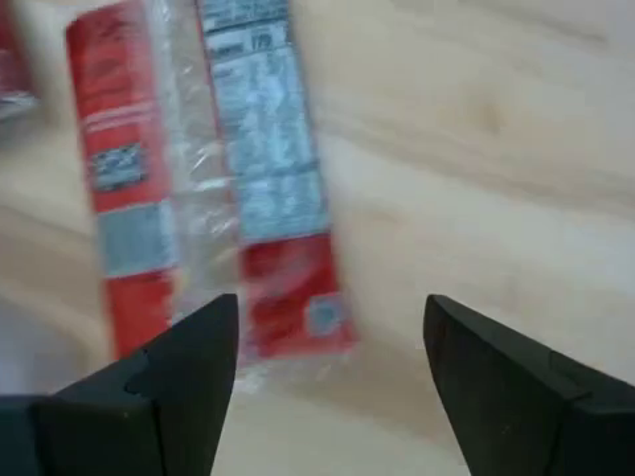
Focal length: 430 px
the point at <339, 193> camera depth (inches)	7.5
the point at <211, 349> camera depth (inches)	3.1
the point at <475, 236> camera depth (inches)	7.4
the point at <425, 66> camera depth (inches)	7.5
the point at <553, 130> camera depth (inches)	7.4
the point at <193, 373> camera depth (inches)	2.7
